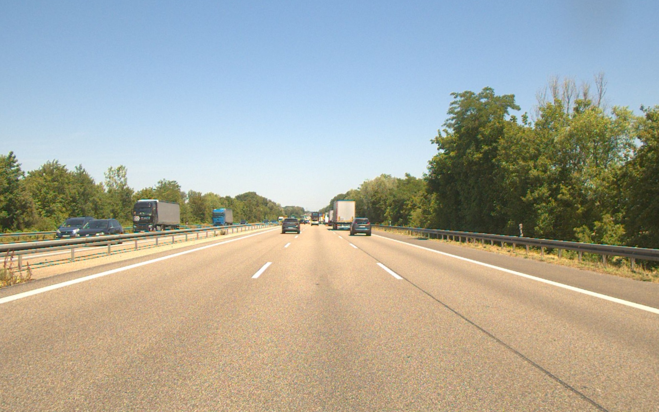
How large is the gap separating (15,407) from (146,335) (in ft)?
10.5

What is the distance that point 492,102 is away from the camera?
159 feet

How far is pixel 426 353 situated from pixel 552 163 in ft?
124

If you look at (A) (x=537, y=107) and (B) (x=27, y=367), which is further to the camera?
(A) (x=537, y=107)

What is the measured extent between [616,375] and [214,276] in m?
12.0

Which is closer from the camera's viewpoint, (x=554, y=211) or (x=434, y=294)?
(x=434, y=294)

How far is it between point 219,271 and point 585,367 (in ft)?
42.5

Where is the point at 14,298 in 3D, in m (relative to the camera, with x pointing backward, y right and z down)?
(-11.79, -5.73, 1.61)

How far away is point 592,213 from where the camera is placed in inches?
1488

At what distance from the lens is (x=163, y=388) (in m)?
5.71

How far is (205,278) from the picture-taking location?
16.1m

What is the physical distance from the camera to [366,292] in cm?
1348

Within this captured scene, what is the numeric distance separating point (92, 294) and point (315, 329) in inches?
222

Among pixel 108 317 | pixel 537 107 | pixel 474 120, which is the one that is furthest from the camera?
pixel 474 120

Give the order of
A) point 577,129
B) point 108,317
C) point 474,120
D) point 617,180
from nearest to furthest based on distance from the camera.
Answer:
point 108,317 < point 617,180 < point 577,129 < point 474,120

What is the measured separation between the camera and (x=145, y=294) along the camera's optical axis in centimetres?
1279

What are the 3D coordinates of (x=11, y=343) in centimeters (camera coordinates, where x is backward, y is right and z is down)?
(-773, -379, 156)

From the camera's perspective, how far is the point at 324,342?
7931 mm

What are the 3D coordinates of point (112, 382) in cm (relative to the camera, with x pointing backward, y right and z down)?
(-601, -201, 156)

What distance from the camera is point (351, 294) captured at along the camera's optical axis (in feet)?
43.4

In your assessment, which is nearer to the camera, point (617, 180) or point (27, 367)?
point (27, 367)

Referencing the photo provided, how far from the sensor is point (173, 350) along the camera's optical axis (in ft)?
24.4

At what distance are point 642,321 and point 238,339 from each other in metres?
6.22
